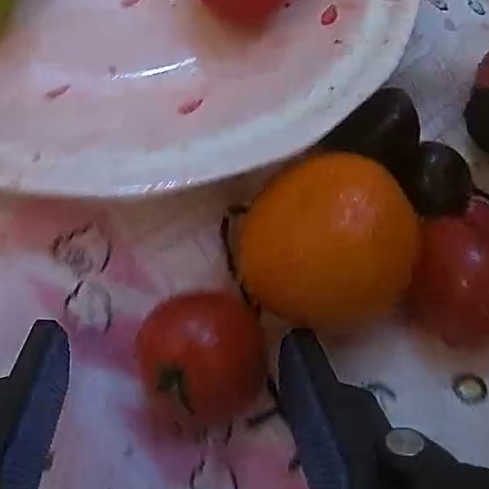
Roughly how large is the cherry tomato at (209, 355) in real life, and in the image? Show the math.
Actual span ~ 2.9 cm
Endpoints: (138, 367), (265, 347)
Span in the image = sqrt((265 - 138)**2 + (367 - 347)**2) = 129 px
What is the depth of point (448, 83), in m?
0.151
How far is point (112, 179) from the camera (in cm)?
11.8
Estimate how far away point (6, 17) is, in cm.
14.9
